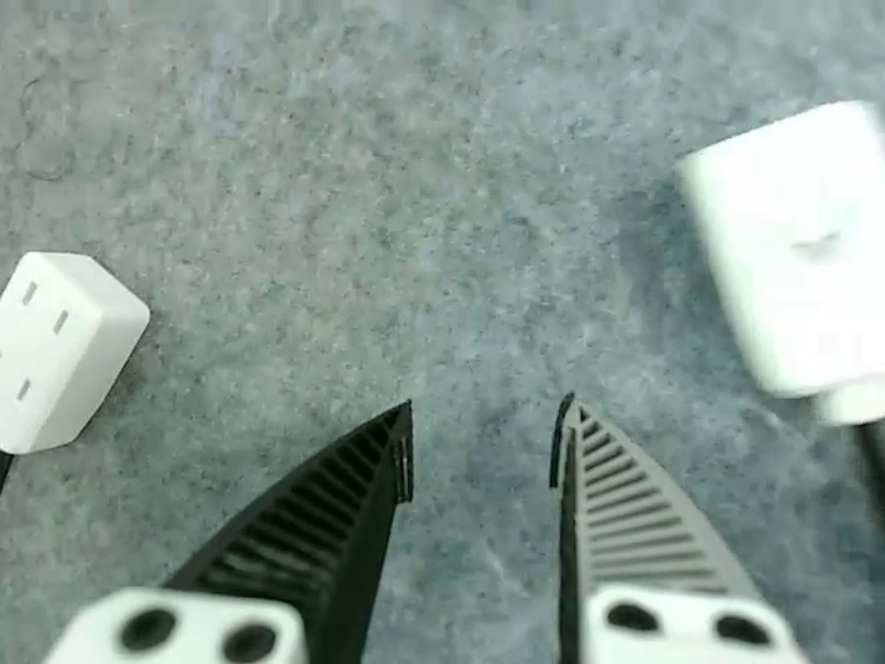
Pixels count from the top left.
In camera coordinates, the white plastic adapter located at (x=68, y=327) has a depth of 14.7 cm.
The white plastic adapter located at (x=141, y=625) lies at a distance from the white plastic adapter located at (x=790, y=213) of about 11.8 cm.
